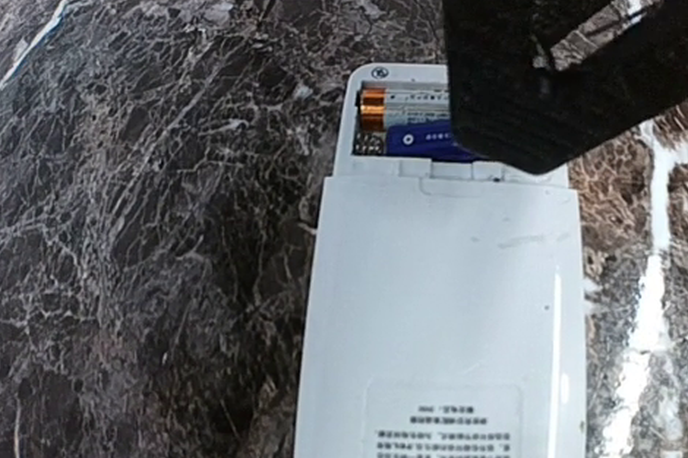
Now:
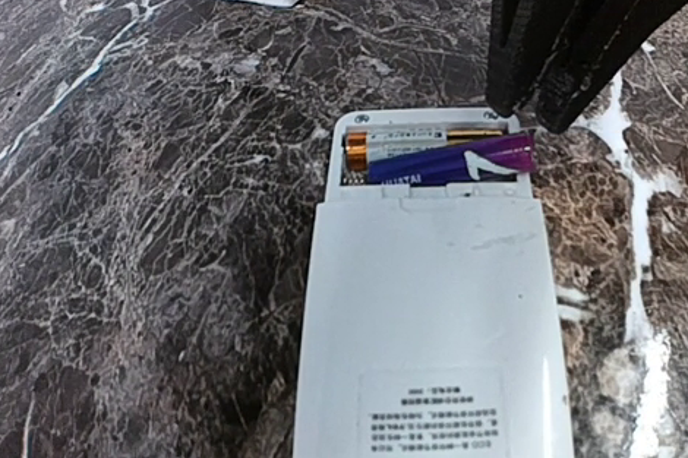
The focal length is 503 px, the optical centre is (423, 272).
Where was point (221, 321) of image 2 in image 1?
[204, 318]
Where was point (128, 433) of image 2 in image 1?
[118, 443]
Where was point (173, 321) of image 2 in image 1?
[153, 318]
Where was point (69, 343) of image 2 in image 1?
[48, 345]
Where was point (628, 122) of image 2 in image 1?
hidden
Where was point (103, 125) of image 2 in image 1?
[65, 89]
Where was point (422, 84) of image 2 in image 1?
[417, 29]
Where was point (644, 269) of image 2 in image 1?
[662, 255]
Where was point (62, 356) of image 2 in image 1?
[42, 359]
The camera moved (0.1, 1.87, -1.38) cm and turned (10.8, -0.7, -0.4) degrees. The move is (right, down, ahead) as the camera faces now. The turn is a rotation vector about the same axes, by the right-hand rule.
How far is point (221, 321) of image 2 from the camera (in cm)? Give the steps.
Same point in image 1: (204, 318)
Lens distortion: too large to triangulate
Depth by eye ≈ 12.2 cm
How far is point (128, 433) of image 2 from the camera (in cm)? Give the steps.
Same point in image 1: (118, 443)
Lens distortion: too large to triangulate
Depth by eye ≈ 10.7 cm
